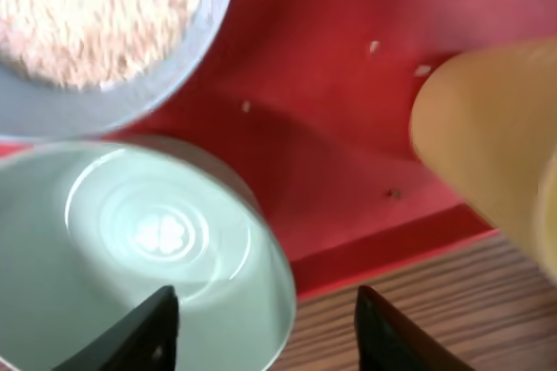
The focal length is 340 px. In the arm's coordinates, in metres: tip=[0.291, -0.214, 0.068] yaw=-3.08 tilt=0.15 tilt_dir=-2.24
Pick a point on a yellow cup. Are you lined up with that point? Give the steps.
Yellow cup: at (521, 150)
Where the gripper would land: (252, 201)
Gap right in the image ≈ 0.064 m
Gap up in the image ≈ 0.043 m
Image right, in the arm's axes = (cos(yaw), sin(yaw)) = (cos(-3.08), sin(-3.08)) = (-0.998, -0.062)
Image up, in the arm's axes = (-sin(yaw), cos(yaw)) = (0.062, -0.998)
Move = gap right × image right + gap up × image up = 0.064 × (-0.998, -0.062) + 0.043 × (0.062, -0.998) = (-0.061, -0.047) m
Target = tip + move = (0.291, -0.214) + (-0.061, -0.047) = (0.230, -0.261) m
Distance to move = √((-0.061)² + (-0.047)²) = 0.077 m
Lined up (within 0.02 m)? 0.077 ≥ 0.02, so no
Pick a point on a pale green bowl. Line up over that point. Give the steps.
Pale green bowl: at (112, 245)
Where the gripper would land: (252, 201)
Gap right in the image ≈ -0.067 m
Gap up in the image ≈ -0.021 m
Image right, in the arm's axes = (cos(yaw), sin(yaw)) = (cos(-3.08), sin(-3.08)) = (-0.998, -0.062)
Image up, in the arm's axes = (-sin(yaw), cos(yaw)) = (0.062, -0.998)
Move = gap right × image right + gap up × image up = -0.067 × (-0.998, -0.062) + (-0.021) × (0.062, -0.998) = (0.066, 0.025) m
Target = tip + move = (0.291, -0.214) + (0.066, 0.025) = (0.357, -0.189) m
Distance to move = √(0.066² + 0.025²) = 0.071 m
Lined up before the move (within 0.02 m)? 0.071 ≥ 0.02, so no
